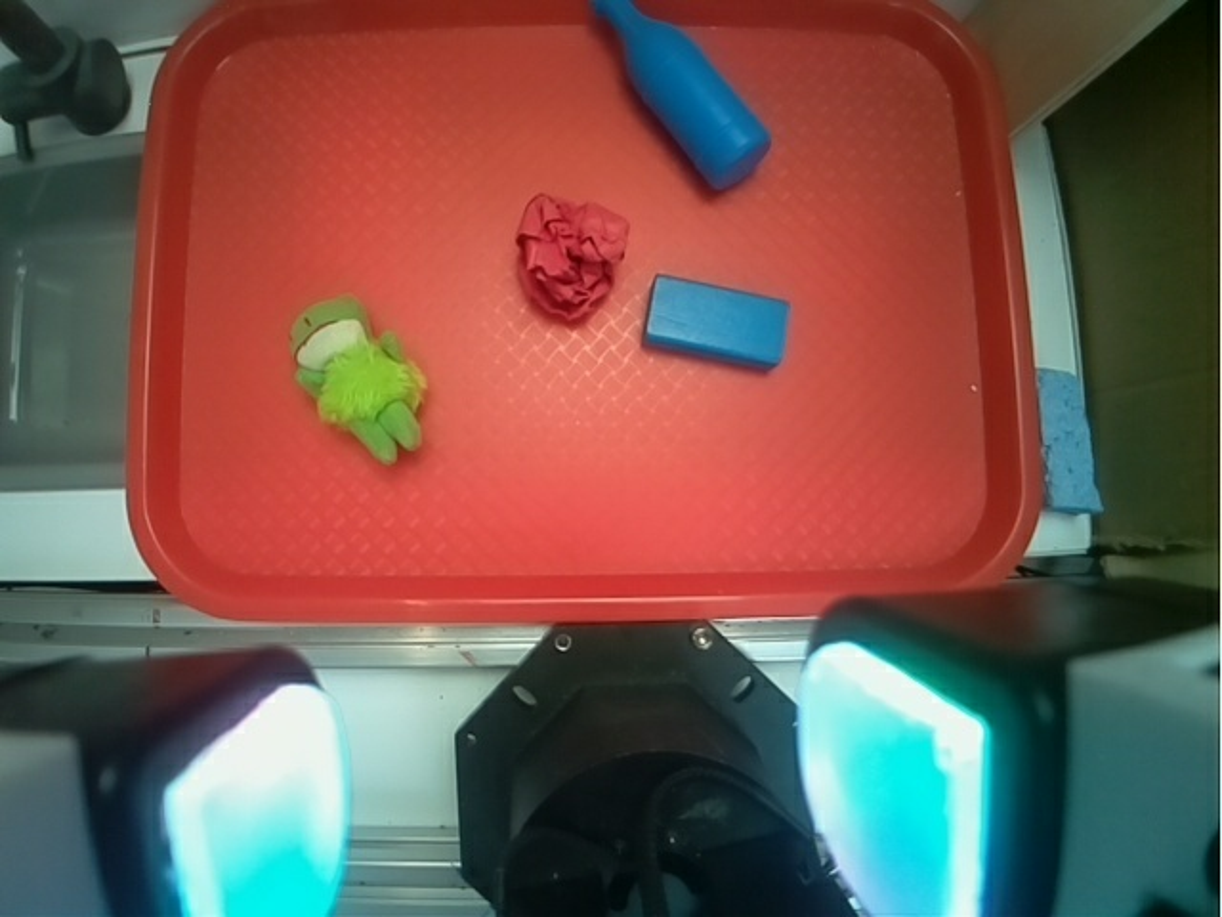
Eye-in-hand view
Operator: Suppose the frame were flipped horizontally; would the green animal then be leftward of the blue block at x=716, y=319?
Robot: no
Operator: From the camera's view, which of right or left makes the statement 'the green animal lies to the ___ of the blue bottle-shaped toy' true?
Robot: left
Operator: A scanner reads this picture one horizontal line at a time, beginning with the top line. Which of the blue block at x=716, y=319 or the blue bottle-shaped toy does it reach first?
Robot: the blue bottle-shaped toy
